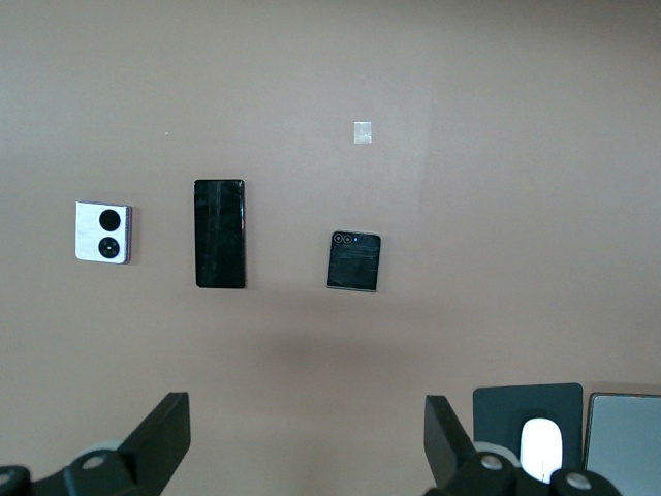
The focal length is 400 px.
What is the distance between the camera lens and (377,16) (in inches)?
21.04

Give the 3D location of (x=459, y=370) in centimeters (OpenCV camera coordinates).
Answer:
(18.6, 17.5, 59.3)

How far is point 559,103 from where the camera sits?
0.541m

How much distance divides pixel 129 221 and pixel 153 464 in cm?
53.3

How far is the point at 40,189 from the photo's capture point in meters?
0.582

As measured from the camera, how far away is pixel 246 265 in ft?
1.920

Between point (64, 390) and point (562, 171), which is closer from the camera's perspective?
point (562, 171)

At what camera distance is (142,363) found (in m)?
0.609

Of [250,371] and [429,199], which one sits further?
[250,371]

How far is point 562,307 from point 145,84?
0.675m

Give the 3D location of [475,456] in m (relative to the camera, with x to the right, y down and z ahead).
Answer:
(0.039, 0.056, 0.109)

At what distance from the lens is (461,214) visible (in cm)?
56.5

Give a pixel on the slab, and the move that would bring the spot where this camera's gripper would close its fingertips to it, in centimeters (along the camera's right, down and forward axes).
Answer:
(221,234), offset (-15.1, -8.9, 41.2)

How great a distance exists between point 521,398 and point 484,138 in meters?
0.384

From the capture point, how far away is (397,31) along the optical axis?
1.759 feet

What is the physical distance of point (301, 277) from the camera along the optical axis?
1.917ft

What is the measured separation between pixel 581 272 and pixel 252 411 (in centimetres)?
52.9

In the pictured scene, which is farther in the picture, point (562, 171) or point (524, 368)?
point (524, 368)
